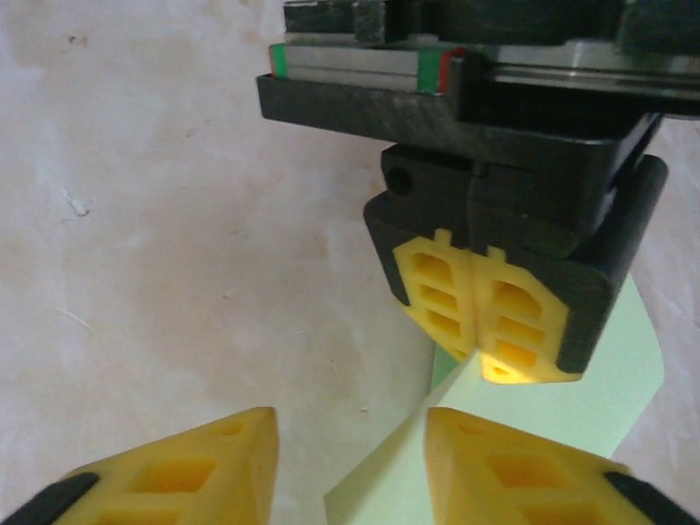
point (312,345) behind point (368,97) (depth)	0.07 m.
distance from camera to point (418,105)	0.07 m.
3D dist point (312,345) to point (369,286)	0.03 m.
farther-by point (369,286) vs point (445,268)	0.06 m.
point (49,74) observed depth	0.13 m.
point (368,97) / point (10,281) distance	0.10 m.
sensor-to-point (10,281) distance	0.11 m.
